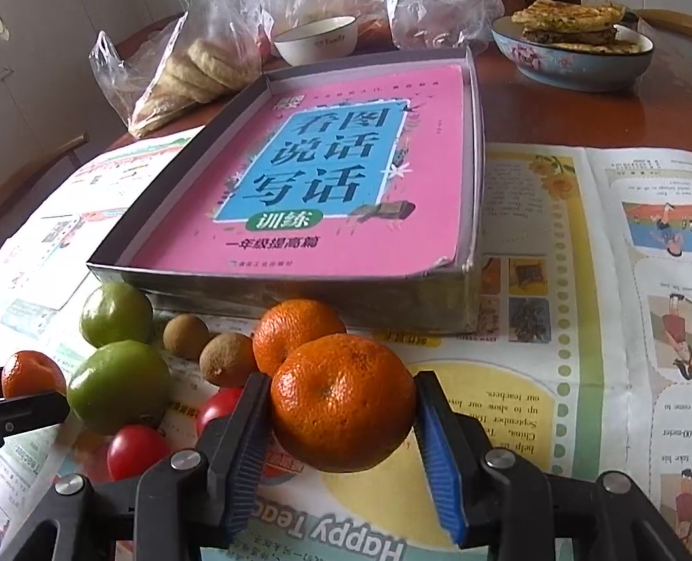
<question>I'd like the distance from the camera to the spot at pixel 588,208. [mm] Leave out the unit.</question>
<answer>205</answer>
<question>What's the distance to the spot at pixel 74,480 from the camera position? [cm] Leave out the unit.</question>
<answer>6.1</answer>
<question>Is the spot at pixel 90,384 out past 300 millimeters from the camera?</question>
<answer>nope</answer>
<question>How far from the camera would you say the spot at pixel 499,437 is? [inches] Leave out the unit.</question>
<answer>5.3</answer>
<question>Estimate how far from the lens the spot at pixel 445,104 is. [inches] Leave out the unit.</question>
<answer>12.1</answer>
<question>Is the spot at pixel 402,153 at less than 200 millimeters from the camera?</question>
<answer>nope</answer>
